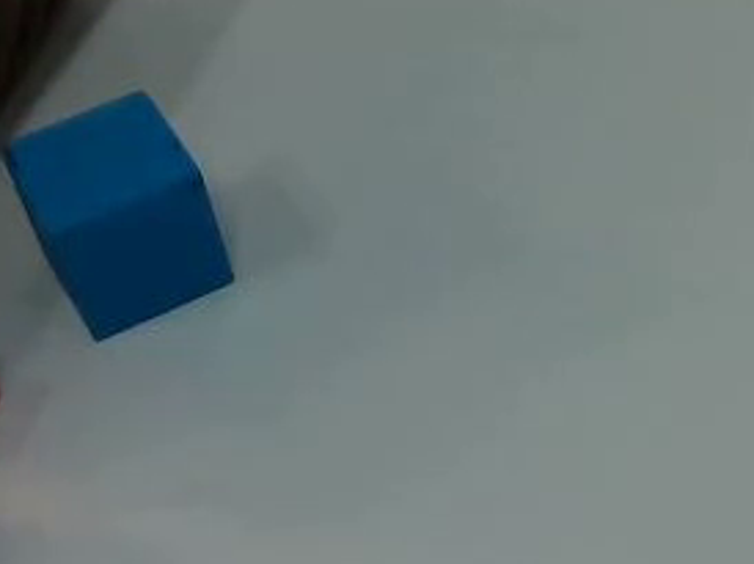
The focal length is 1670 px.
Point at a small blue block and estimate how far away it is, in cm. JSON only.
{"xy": [114, 196], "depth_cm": 51.6}
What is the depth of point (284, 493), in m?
0.50
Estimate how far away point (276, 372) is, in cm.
53.3
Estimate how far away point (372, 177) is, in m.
0.59
